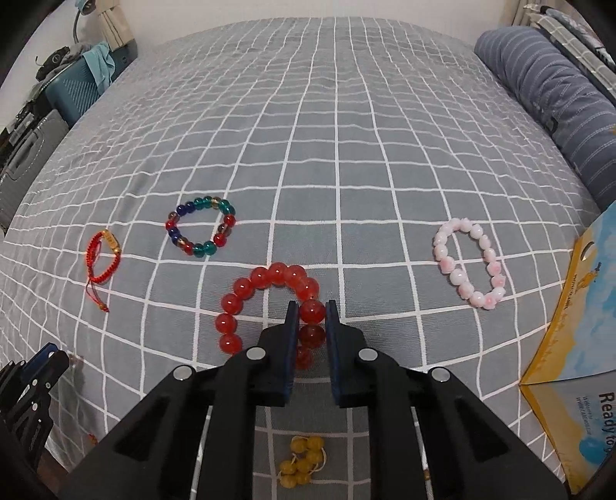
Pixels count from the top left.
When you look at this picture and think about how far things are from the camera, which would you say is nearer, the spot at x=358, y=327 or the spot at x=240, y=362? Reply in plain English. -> Of the two, the spot at x=358, y=327 and the spot at x=240, y=362, the one nearest the camera is the spot at x=240, y=362.
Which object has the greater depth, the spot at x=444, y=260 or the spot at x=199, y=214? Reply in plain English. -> Between the spot at x=444, y=260 and the spot at x=199, y=214, the greater distance from the camera belongs to the spot at x=199, y=214.
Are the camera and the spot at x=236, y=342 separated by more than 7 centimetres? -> Yes.
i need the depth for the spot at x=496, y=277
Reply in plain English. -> The estimated depth of the spot at x=496, y=277 from the camera is 14.8 centimetres.
